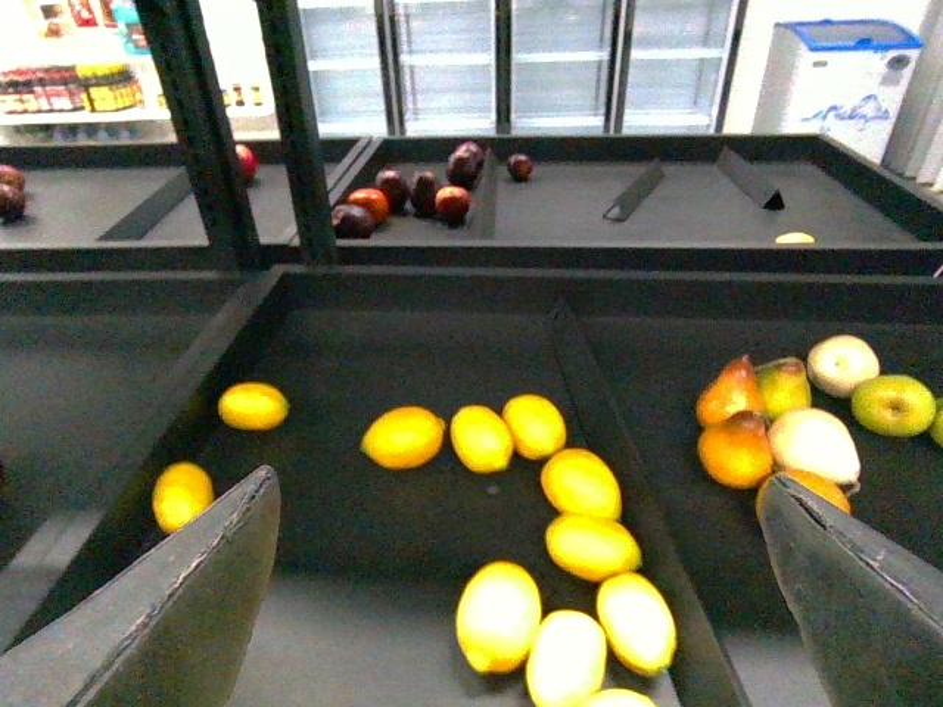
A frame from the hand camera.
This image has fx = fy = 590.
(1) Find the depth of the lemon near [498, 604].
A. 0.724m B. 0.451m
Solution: B.
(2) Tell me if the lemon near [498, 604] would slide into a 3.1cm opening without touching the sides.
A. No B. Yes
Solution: A.
